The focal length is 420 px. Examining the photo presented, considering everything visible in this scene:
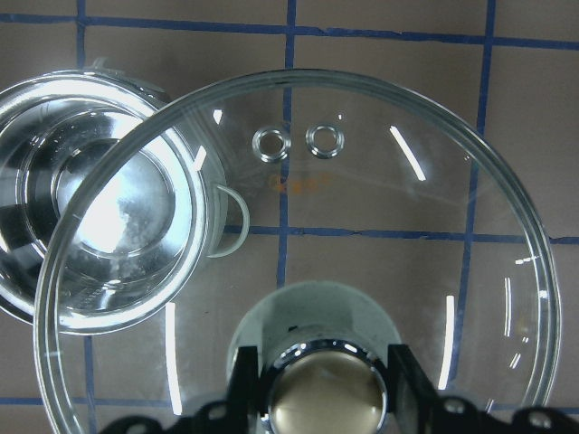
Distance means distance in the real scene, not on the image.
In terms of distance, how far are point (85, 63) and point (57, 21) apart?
0.06m

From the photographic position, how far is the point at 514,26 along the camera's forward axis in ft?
1.63

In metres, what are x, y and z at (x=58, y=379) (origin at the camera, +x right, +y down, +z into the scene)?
(-0.112, 0.078, 0.197)

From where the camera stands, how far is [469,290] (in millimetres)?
543

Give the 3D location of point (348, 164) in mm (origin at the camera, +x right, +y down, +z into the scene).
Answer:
(65, -61, 505)

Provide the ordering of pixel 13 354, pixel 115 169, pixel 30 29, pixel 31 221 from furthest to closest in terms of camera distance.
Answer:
pixel 13 354
pixel 30 29
pixel 31 221
pixel 115 169

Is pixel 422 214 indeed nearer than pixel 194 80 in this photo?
No

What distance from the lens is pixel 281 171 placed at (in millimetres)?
509

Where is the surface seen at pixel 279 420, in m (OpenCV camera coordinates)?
(-0.005, 0.067, 0.135)

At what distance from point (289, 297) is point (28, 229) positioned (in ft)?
1.29

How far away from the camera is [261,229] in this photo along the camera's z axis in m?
0.52

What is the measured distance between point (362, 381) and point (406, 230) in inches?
16.21

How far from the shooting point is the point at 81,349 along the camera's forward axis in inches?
20.78

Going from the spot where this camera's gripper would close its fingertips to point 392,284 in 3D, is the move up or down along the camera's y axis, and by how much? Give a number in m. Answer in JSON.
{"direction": "down", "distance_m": 0.030}

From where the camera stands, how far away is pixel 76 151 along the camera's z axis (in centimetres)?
46.1

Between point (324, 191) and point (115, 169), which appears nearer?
point (115, 169)

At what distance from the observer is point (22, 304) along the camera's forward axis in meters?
0.41

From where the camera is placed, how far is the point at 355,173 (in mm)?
512

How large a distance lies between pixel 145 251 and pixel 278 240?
0.516 feet

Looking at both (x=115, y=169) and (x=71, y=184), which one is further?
(x=71, y=184)

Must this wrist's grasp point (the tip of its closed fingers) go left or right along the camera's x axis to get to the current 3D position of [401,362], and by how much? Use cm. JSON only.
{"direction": "right", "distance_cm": 2.5}

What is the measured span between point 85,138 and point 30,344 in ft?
0.93

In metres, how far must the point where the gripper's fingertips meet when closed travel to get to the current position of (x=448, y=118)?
0.13

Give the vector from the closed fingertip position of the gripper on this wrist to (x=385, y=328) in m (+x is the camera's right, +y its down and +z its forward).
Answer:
(0.026, -0.014, 0.010)

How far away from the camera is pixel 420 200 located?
1.713 feet

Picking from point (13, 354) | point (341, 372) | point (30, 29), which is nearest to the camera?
point (341, 372)

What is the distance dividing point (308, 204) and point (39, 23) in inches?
14.84
